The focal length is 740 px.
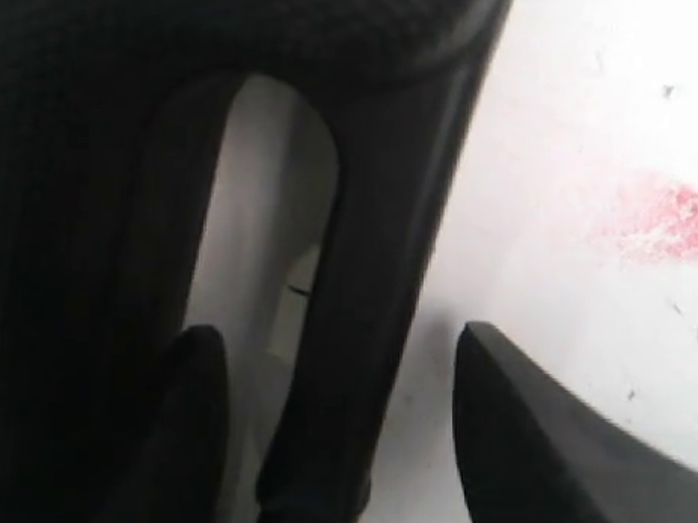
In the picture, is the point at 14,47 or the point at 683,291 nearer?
the point at 14,47

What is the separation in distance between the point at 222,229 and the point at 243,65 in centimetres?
7.0

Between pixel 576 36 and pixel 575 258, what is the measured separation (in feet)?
0.125

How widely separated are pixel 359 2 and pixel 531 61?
6.3 centimetres

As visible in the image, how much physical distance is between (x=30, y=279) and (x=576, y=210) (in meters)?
0.090

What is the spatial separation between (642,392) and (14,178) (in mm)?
111

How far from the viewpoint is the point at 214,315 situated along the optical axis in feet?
0.485

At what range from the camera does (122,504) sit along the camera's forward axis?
0.234ft

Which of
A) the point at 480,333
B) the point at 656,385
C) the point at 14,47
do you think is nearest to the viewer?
the point at 14,47

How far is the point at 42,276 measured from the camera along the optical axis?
0.280 ft

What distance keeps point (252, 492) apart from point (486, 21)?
0.375 feet

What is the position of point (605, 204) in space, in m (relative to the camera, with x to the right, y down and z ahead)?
(0.044, -0.010, 0.130)

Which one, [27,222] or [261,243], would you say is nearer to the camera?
[27,222]

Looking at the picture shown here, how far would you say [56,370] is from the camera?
0.090 meters

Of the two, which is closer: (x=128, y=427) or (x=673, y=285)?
(x=128, y=427)

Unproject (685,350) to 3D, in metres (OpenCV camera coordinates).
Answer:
(0.059, 0.015, 0.134)

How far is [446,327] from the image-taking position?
14.1 cm

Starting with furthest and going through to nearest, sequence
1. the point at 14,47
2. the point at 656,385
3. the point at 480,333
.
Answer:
1. the point at 656,385
2. the point at 480,333
3. the point at 14,47

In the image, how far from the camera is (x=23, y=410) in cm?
9.0

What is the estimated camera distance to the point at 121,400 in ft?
0.306

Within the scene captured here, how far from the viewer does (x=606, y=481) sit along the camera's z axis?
0.241ft

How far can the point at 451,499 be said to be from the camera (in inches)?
5.89

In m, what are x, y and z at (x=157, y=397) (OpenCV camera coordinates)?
(-0.024, 0.017, 0.093)
